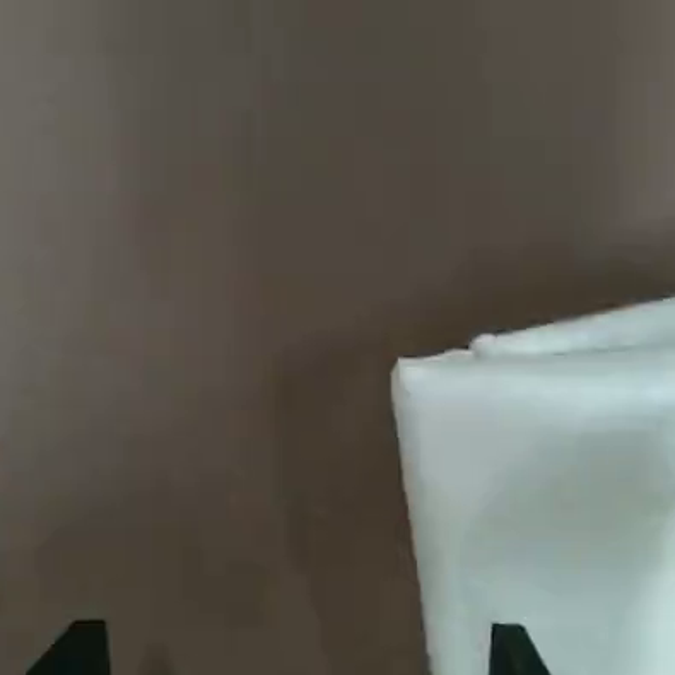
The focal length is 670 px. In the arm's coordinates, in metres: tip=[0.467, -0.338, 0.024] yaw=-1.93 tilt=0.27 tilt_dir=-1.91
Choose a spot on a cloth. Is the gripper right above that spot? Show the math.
Cloth: pixel (645, 482)
Where the gripper would land: (287, 601)
Offset right in the image: about 0.082 m
Offset up in the image: about 0.034 m
Image right, in the arm's axes = (cos(yaw), sin(yaw)) = (cos(-1.93), sin(-1.93)) = (-0.352, -0.936)
Image up, in the arm's axes = (-sin(yaw), cos(yaw)) = (0.936, -0.352)
Move = offset right * image right + offset up * image up = 0.082 * (-0.352, -0.936) + 0.034 * (0.936, -0.352) = (0.003, -0.089) m
Target = tip + move = (0.467, -0.338) + (0.003, -0.089) = (0.470, -0.427) m
Distance to move = sqrt(0.003^2 + (-0.089)^2) = 0.089 m
Lined up (within 0.02 m)? 0.089 >= 0.02, so no
